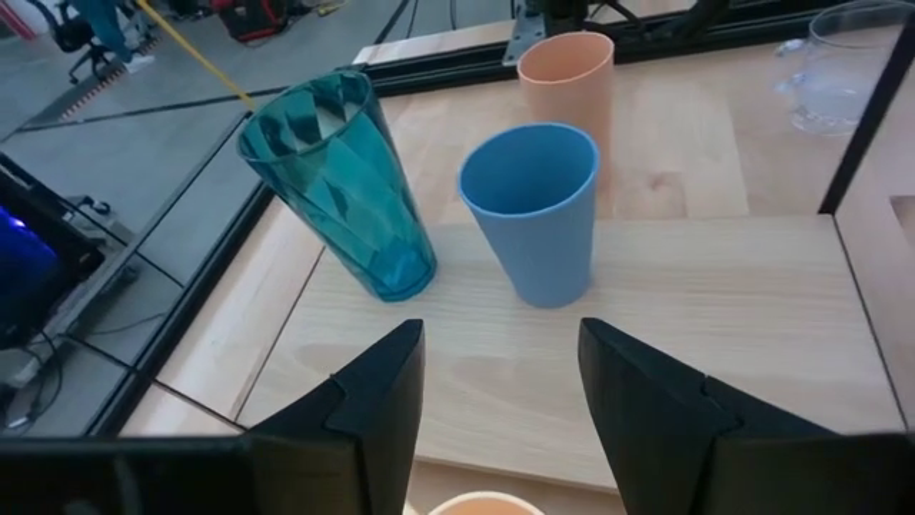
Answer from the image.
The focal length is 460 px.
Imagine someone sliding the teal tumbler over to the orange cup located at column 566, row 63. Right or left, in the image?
right
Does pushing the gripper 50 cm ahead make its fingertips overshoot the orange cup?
Yes
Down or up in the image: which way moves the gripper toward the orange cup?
up
